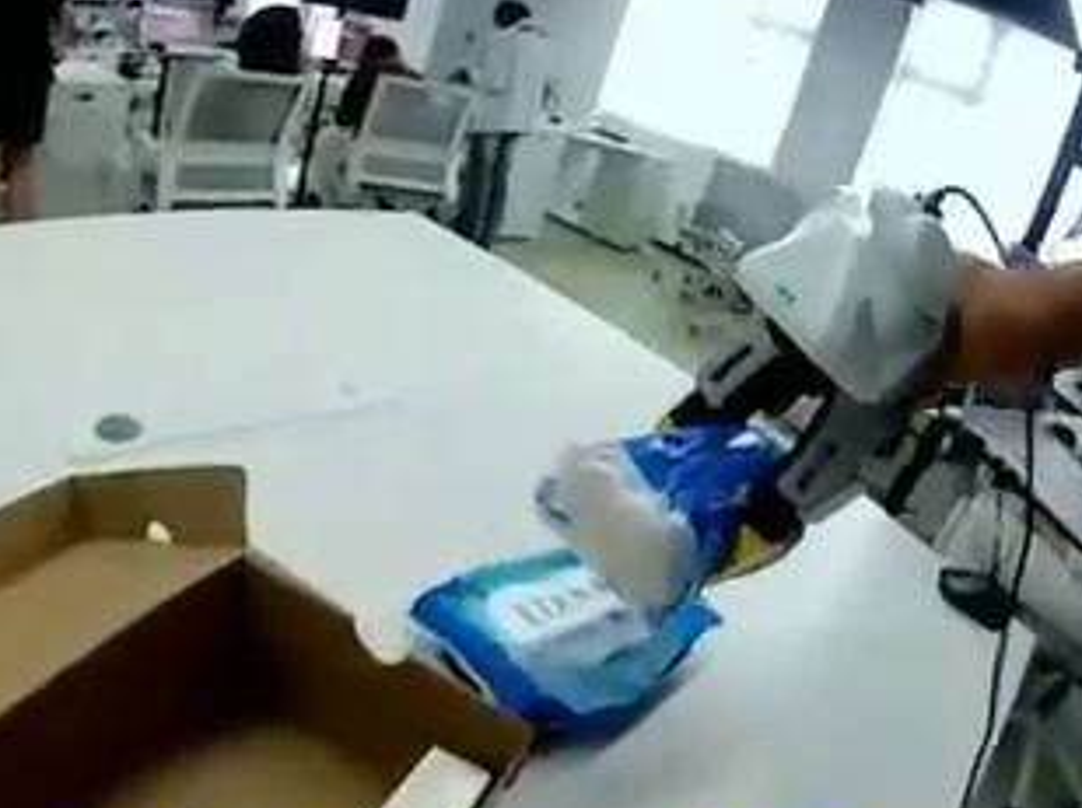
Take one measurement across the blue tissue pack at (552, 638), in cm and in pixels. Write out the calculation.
True size: about 14.1 cm
Endpoints: (433, 590), (660, 682)
Size in pixels = sqrt((660 - 433)^2 + (682 - 590)^2) = 245 px
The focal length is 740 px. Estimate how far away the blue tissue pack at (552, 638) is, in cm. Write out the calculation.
Distance = focal length * true size / size in pixels = 740 * 14.1 / 245 = 42.6 cm
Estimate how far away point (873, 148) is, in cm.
391.2
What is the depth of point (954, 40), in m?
3.25
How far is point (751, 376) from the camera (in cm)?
32.1
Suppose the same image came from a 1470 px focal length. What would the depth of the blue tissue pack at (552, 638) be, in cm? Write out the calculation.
Distance = focal length * true size / size in pixels = 1470 * 14.1 / 245 = 84.6 cm
